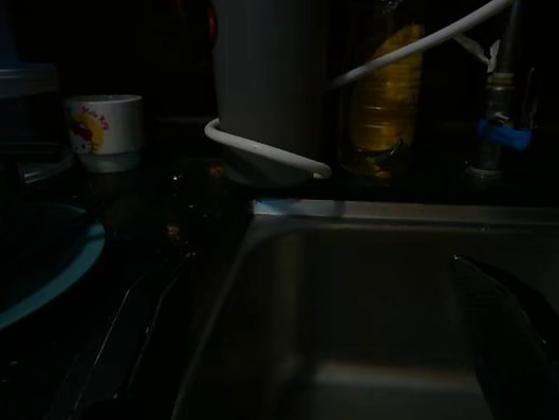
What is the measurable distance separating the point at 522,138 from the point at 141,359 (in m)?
0.410

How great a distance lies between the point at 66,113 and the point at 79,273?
29.1cm

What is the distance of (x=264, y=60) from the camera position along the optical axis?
0.386 meters

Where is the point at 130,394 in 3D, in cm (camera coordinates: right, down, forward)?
(-2.3, 2.8, 6.5)

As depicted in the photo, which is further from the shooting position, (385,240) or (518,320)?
(385,240)

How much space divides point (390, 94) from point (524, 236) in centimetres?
19.4

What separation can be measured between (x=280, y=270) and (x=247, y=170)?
0.105 metres

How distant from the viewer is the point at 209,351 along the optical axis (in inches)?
10.56

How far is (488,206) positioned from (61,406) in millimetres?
437

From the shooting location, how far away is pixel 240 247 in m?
0.377

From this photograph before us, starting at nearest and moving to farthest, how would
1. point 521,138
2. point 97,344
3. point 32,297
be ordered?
point 97,344, point 32,297, point 521,138

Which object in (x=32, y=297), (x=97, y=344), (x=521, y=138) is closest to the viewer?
(x=97, y=344)

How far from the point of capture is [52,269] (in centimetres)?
25.4

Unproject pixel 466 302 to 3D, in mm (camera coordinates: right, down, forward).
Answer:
(44, 22, 100)

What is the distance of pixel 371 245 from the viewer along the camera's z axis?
0.423 m

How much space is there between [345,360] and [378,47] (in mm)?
334

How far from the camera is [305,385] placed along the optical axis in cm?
44.9

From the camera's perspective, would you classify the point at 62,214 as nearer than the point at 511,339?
No

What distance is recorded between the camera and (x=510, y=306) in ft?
0.270

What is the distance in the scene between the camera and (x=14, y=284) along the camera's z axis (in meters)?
0.238

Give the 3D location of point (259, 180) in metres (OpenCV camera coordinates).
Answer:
(-0.021, -0.030, 0.432)

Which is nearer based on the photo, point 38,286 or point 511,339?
point 511,339

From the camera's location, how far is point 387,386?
0.454m
